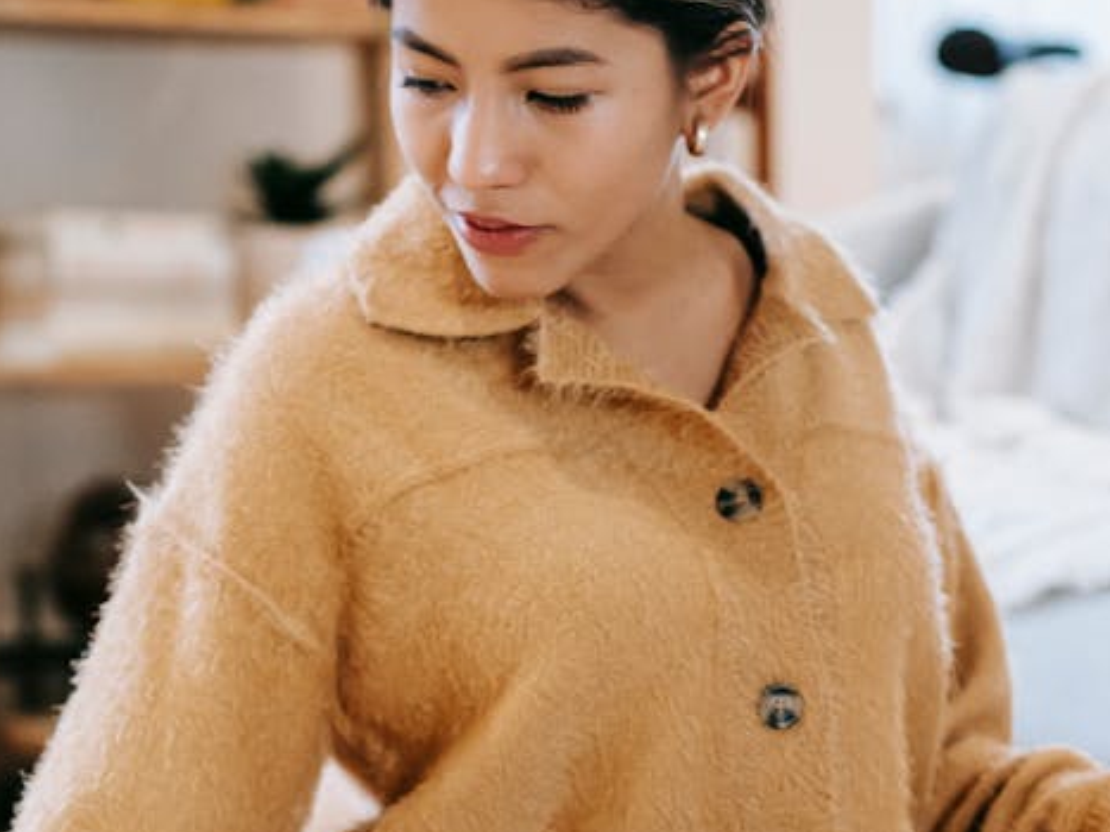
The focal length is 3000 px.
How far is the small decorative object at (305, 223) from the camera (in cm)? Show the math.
Opposite edges: (255, 154), (254, 309)
Physical size ≈ 18.0 cm
Apparent size = √((255 − 254)² + (309 − 154)²) = 155 px
Distance = focal length × physical size ÷ apparent size = 3000 × 18.0 ÷ 155 = 348.4 cm
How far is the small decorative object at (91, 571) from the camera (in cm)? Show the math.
Opposite edges: (121, 478), (67, 637)
Physical size ≈ 19.5 cm
Apparent size = √((121 − 67)² + (637 − 478)²) = 168 px
Distance = focal length × physical size ÷ apparent size = 3000 × 19.5 ÷ 168 = 348.2 cm
